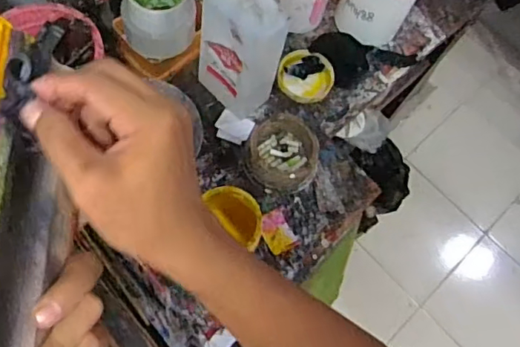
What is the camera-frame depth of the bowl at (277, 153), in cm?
73.2
